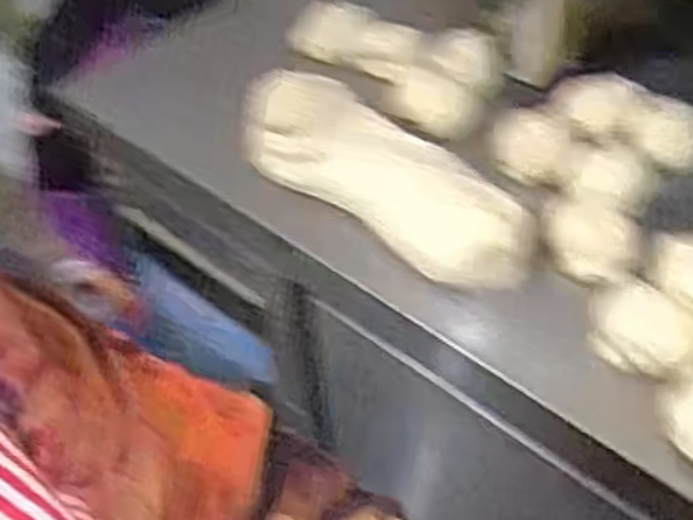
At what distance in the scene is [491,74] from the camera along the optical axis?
895mm

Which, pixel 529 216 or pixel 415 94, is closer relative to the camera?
pixel 529 216

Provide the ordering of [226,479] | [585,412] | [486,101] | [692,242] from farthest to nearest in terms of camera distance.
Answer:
[486,101] > [692,242] > [585,412] > [226,479]

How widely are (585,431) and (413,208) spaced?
0.730 feet

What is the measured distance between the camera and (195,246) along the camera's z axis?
0.951 metres

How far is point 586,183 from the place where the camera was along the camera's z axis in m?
0.811

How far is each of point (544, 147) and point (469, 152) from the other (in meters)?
0.067

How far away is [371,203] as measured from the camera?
0.778m

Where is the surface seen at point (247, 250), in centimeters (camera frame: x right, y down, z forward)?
(-8.8, -0.9, 89.4)

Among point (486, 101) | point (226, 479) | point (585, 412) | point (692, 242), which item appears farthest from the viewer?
point (486, 101)

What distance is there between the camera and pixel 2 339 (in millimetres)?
271

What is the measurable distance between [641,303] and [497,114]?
0.252 meters

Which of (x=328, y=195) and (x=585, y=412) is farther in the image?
(x=328, y=195)

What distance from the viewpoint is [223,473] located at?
34.2 cm

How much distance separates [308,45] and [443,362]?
15.02 inches

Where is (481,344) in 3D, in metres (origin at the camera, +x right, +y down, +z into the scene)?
(0.098, 0.062, 0.697)

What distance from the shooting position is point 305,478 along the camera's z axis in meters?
0.366

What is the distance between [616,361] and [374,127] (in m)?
0.281

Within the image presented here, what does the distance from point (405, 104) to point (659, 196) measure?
26.8 centimetres

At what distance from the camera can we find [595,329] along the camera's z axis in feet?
2.285

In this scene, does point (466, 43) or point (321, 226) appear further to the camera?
point (466, 43)

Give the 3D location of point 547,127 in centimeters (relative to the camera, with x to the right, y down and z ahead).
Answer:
(17.1, -11.3, 80.8)

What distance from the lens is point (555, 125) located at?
0.811m
